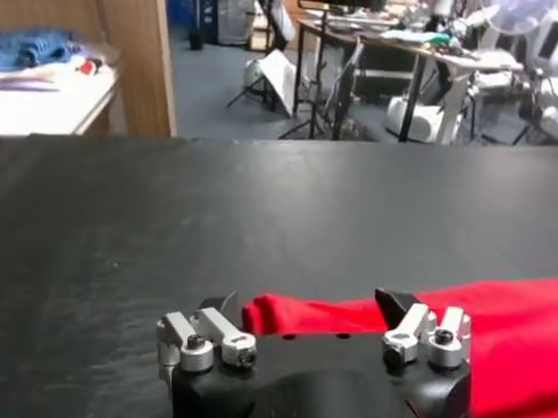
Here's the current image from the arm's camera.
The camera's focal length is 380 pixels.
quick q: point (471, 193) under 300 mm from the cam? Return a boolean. False
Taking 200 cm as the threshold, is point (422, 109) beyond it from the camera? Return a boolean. True
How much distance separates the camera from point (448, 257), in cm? 37.9 cm.
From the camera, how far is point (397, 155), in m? 0.593 m.
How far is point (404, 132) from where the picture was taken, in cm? 245.1 cm.
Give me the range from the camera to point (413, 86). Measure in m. 2.323 m.
